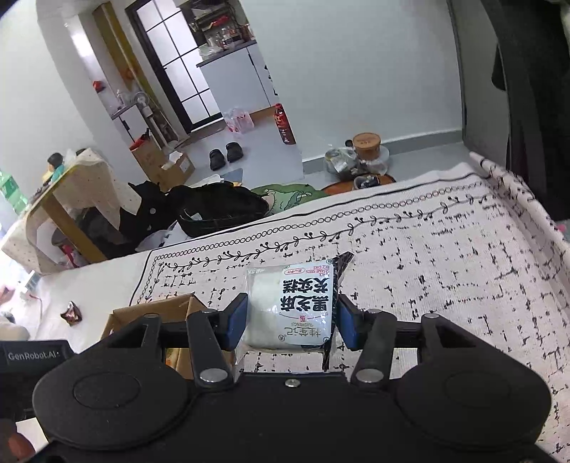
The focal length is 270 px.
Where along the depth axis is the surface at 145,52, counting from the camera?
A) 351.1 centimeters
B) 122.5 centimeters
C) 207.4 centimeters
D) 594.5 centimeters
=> C)
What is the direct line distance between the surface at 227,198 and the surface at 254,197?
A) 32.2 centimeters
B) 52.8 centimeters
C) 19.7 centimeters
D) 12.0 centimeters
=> D)
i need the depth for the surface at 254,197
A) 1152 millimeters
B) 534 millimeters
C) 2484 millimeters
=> A)
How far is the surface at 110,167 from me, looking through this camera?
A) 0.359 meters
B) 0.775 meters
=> B)
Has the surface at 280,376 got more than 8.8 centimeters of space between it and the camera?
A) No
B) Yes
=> A)
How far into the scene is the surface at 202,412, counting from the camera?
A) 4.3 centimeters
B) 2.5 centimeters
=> A)
